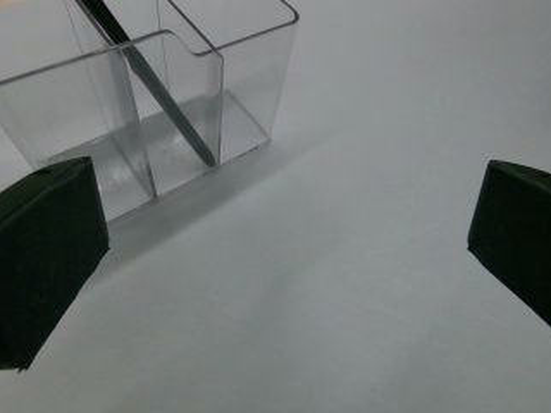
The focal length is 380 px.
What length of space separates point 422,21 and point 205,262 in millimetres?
294

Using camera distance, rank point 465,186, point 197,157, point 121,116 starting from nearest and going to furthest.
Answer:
1. point 121,116
2. point 197,157
3. point 465,186

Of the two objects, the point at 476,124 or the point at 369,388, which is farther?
the point at 476,124

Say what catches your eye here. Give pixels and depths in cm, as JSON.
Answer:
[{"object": "rod", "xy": [152, 81], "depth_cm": 14.0}]

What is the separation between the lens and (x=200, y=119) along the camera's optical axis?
0.18 m

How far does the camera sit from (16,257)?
0.06 metres

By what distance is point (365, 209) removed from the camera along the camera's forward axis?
0.23 metres

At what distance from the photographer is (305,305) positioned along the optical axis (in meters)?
0.19

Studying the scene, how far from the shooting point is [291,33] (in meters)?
0.17

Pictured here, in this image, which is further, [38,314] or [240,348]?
[240,348]

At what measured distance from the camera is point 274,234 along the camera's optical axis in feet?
0.69

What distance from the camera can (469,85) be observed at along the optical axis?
30.0 cm

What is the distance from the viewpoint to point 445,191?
242 mm

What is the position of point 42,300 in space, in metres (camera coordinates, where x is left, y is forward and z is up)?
(0.042, 0.066, -0.017)

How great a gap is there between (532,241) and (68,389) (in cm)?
17.7

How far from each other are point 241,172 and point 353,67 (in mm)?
136

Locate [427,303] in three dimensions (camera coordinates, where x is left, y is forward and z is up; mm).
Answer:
(-81, 201, -52)

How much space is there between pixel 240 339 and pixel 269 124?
124 mm
